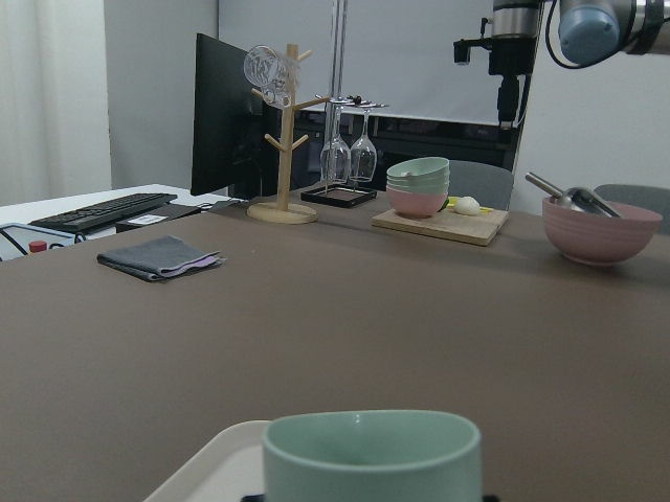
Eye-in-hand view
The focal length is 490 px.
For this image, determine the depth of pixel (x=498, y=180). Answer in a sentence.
From the lens, pixel (x=498, y=180) is about 225.8 cm away.
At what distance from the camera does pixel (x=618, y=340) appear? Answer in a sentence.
The depth of pixel (x=618, y=340) is 56.4 cm.
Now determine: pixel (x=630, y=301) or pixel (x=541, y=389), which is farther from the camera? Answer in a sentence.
Comparing pixel (x=541, y=389) and pixel (x=630, y=301), the more distant object is pixel (x=630, y=301).
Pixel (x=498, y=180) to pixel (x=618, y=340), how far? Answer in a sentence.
The distance separating pixel (x=498, y=180) and pixel (x=618, y=340) is roughly 180.3 cm.
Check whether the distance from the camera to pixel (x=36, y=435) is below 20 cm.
No
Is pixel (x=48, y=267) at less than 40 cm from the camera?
No
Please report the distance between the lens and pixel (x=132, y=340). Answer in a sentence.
The z-distance from the camera to pixel (x=132, y=340) is 46.8 cm.
